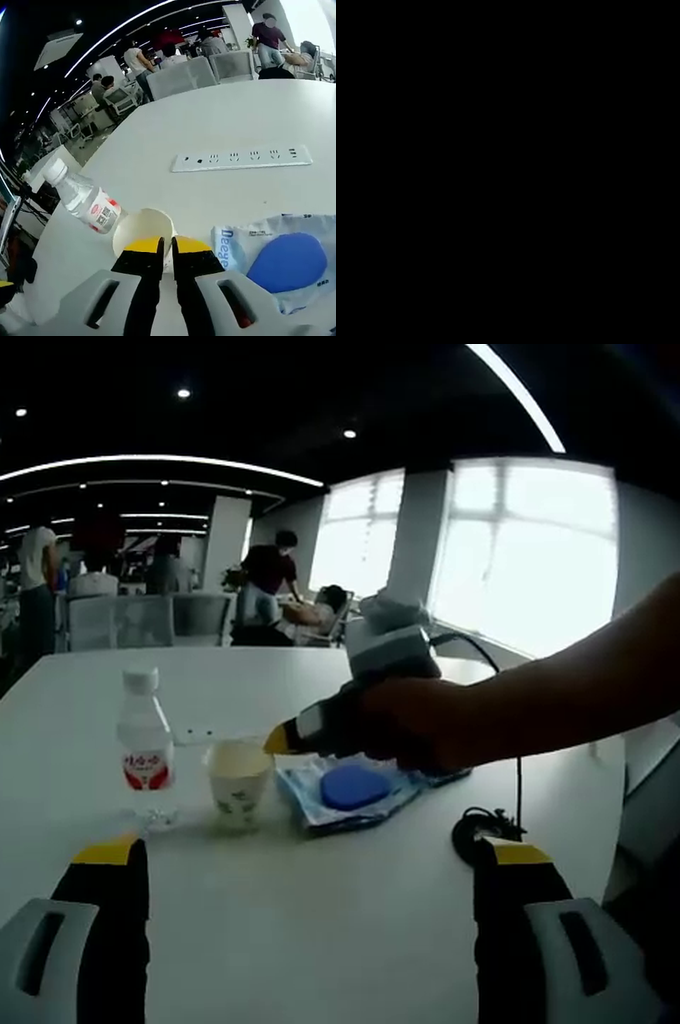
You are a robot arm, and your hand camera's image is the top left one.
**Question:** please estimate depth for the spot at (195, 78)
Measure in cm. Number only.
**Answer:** 85.9

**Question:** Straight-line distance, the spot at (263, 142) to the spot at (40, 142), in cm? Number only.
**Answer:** 604.3

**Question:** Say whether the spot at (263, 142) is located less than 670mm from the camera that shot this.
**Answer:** Yes

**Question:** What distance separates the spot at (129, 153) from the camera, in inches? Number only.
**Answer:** 18.9

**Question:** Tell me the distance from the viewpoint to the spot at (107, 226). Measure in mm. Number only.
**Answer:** 182

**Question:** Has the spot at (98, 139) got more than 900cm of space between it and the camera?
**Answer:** No

